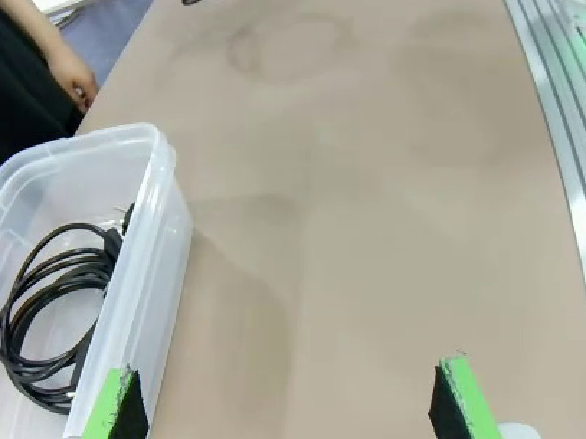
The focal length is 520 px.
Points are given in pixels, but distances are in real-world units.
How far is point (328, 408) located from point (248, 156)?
0.29 metres

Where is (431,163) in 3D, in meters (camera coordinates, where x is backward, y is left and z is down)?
(-0.488, -0.132, -0.055)

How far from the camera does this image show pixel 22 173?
1.600ft

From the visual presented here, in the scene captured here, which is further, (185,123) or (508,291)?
(185,123)

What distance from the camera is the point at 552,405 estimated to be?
1.059 feet

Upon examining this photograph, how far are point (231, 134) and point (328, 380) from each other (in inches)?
12.48

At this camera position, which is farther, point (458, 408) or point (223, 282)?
point (223, 282)

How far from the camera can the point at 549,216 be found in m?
0.42

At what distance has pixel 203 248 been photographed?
1.623 feet

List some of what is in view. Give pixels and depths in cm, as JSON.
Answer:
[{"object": "bin", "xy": [154, 308], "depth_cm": 40.7}]

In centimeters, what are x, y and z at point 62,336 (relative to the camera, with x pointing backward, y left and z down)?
(-46.2, 22.3, 11.1)

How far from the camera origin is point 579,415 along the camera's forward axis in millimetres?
312

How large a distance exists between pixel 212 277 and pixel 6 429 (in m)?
0.25

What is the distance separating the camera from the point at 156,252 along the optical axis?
0.41m

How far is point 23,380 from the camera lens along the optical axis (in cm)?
39.7

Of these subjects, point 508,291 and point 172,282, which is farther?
point 172,282

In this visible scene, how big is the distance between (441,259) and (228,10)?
56.8cm

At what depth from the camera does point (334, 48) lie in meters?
0.65
